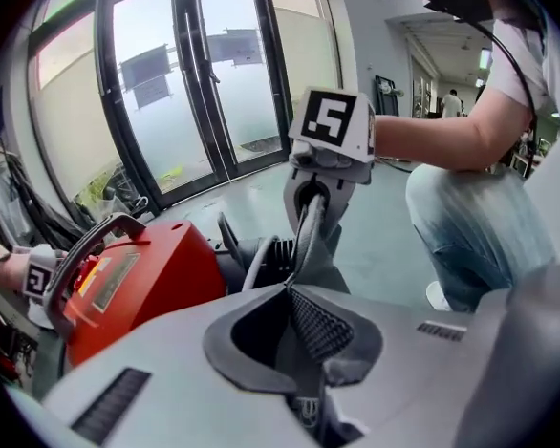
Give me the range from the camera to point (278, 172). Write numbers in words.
One hundred thirty-eight centimetres.
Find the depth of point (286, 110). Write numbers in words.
One hundred twenty-nine centimetres.
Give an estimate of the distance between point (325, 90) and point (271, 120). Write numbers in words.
One hundred fifty-four centimetres.
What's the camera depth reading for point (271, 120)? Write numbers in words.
One hundred thirty-two centimetres.
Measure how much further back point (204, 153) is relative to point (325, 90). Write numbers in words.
One hundred eight centimetres.
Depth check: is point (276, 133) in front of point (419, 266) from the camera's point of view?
No.
